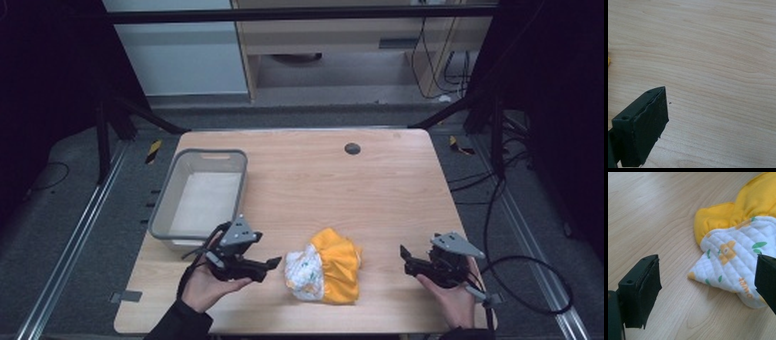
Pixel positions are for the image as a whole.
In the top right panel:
pixel (x=666, y=131) vs pixel (x=672, y=72) farther: pixel (x=672, y=72)
point-to-point distance pixel (x=634, y=128)–pixel (x=666, y=131): 9.2 cm
pixel (x=640, y=48) depth value: 24.2 cm
pixel (x=696, y=134) observed depth: 14.8 cm
pixel (x=716, y=53) distance from viewpoint: 22.1 cm
Distance (pixel (x=716, y=53), pixel (x=696, y=134)): 12.3 cm
